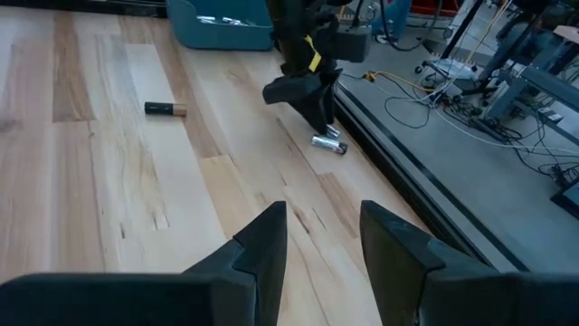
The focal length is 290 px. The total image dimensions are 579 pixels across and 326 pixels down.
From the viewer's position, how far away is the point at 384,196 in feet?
1.20

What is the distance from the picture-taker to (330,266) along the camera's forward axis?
0.28 metres

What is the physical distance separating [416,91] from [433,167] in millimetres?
1067

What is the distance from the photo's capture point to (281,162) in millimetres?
360

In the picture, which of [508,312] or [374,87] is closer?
[508,312]

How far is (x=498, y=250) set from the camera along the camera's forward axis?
152.7cm

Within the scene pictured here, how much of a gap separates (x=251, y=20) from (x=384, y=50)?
301.9cm

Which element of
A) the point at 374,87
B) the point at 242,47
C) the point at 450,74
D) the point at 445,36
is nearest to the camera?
the point at 242,47

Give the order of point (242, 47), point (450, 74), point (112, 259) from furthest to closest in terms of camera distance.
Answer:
1. point (450, 74)
2. point (242, 47)
3. point (112, 259)

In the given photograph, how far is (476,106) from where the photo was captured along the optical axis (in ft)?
9.15

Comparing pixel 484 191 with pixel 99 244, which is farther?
pixel 484 191

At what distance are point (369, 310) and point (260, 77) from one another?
38.0cm

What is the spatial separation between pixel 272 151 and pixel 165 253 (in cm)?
17.4

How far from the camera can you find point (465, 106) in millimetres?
2728

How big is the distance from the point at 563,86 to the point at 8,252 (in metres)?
2.88

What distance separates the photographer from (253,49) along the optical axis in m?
0.54

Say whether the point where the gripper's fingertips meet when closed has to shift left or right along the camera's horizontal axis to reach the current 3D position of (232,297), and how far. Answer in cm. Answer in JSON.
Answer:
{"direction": "left", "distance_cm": 2.0}

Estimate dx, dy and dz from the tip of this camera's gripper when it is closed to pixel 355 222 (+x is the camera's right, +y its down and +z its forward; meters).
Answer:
(0.057, 0.045, 0.214)

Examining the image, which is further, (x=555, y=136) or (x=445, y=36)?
(x=445, y=36)

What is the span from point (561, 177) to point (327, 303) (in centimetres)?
279.6

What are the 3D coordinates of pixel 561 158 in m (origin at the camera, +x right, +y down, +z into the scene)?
(2.197, -0.049, 2.375)

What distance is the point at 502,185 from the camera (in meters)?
1.98

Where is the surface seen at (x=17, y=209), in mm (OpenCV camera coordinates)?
(-230, 37, 240)

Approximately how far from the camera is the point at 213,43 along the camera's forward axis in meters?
0.50

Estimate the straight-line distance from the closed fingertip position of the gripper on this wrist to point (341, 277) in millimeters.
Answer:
188

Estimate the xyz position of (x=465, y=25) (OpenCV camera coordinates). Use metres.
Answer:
(1.651, -1.339, 2.784)

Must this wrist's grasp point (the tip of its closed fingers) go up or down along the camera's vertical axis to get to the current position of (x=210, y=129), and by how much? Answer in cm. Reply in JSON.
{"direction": "up", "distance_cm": 6.2}
